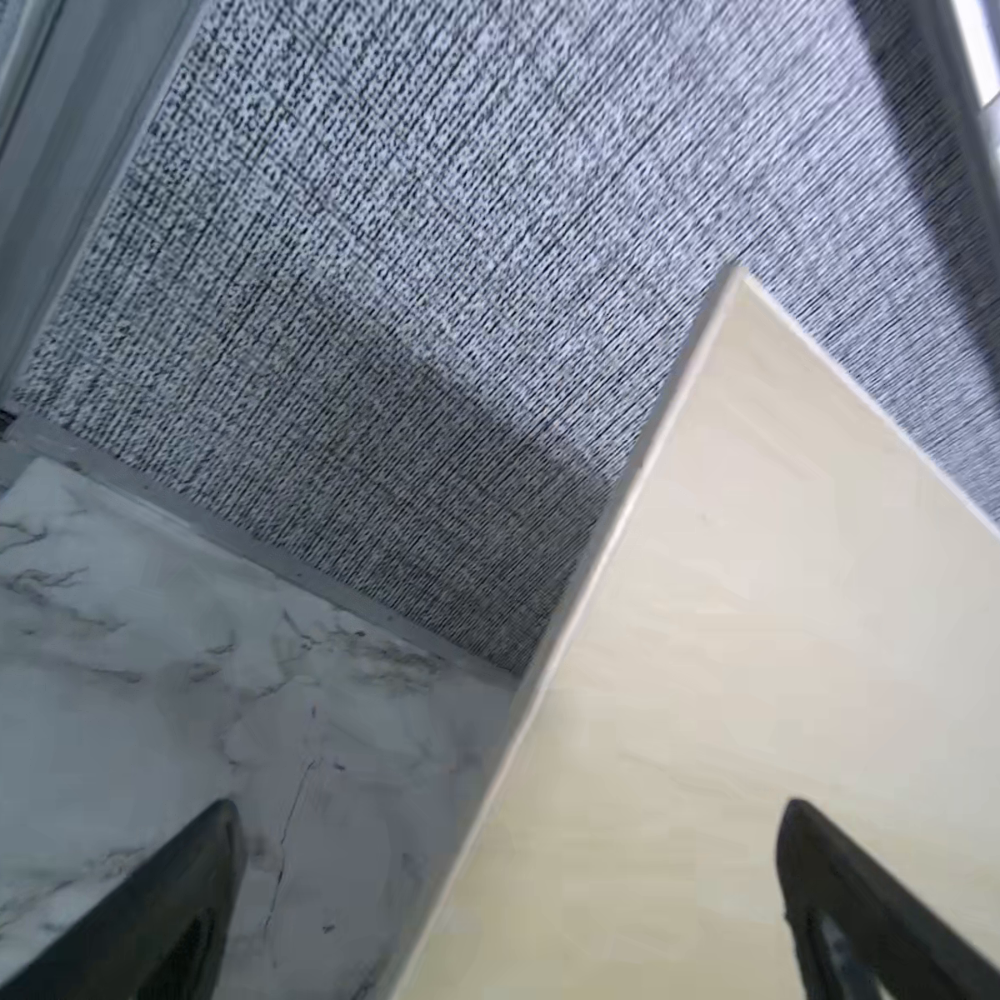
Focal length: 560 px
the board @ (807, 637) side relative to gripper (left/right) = right
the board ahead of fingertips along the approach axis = 6.9 cm
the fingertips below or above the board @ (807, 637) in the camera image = below
